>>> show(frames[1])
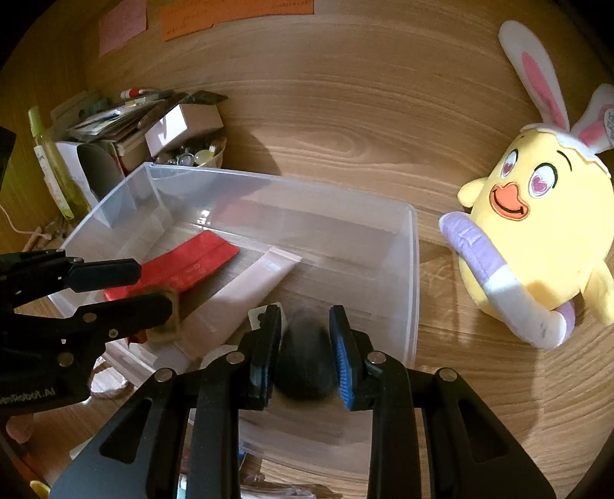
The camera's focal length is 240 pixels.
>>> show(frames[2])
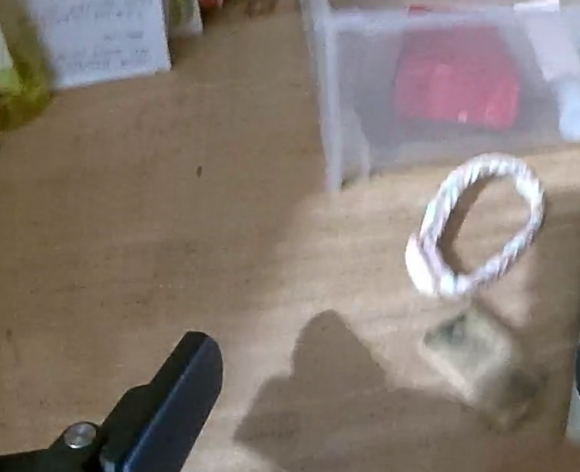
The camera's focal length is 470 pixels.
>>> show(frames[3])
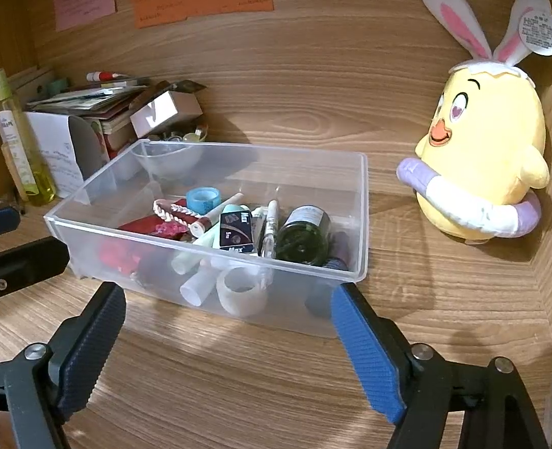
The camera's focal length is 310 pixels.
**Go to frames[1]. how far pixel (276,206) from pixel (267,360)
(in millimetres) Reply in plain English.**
Around 133 millimetres, point to point.

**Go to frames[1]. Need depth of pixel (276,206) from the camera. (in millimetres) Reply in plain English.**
About 186 millimetres.

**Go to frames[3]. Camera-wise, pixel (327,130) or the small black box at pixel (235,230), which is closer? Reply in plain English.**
The small black box at pixel (235,230) is nearer the lens.

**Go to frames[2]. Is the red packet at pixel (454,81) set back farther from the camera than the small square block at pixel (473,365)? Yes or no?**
yes

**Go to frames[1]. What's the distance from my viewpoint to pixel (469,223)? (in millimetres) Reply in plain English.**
143 millimetres or so.

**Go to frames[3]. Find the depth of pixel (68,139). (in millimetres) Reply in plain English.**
Around 314 millimetres.

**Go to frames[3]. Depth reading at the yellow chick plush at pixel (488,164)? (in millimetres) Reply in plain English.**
216 millimetres from the camera.

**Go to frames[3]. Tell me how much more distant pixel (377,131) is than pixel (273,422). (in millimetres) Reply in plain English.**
Roughly 210 millimetres farther from the camera.

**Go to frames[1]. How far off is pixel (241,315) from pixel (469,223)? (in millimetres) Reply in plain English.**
About 181 millimetres.

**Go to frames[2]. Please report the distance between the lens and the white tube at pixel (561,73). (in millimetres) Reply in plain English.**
It's roughly 154 millimetres from the lens.

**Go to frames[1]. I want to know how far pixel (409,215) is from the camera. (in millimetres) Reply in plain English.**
Depth: 147 millimetres.

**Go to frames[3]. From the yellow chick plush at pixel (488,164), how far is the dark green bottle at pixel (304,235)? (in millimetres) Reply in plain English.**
I'd say 168 millimetres.

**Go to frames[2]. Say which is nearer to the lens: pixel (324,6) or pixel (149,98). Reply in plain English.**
Pixel (324,6), by the look of it.

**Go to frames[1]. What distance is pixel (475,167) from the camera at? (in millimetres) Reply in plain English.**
Around 198 millimetres.

